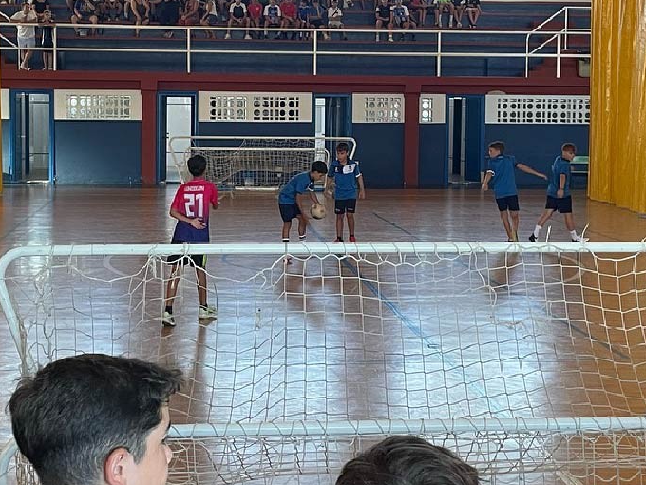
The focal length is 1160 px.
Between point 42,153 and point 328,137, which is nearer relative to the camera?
point 328,137

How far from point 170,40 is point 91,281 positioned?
61.9ft

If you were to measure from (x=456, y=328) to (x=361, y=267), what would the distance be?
5.20 m

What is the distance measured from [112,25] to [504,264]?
54.2 feet

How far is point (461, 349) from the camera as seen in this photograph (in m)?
9.36

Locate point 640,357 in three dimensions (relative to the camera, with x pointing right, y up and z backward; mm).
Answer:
(2576, -930, -9414)

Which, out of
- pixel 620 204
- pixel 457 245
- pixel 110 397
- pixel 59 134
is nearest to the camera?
pixel 110 397

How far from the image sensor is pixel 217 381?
8129 mm

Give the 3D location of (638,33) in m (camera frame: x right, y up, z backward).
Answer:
(6.32, 4.16, -23.60)

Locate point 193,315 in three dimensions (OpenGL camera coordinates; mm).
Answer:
(-1252, -702, -11165)

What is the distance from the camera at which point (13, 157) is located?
102 feet

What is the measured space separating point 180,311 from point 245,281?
74.1 inches

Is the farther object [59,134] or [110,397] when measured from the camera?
[59,134]

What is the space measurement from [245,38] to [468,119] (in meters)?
6.43

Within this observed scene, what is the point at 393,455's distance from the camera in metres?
1.94

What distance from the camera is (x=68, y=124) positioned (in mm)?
29997

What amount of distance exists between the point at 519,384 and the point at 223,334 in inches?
116

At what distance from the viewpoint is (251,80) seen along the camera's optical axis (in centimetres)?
2845

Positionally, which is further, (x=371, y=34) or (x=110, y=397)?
(x=371, y=34)

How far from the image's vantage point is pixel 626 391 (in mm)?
8064

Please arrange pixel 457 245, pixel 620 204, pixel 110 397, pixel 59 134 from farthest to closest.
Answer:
pixel 59 134, pixel 620 204, pixel 457 245, pixel 110 397

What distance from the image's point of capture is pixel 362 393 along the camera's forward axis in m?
7.87

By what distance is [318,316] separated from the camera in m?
11.1
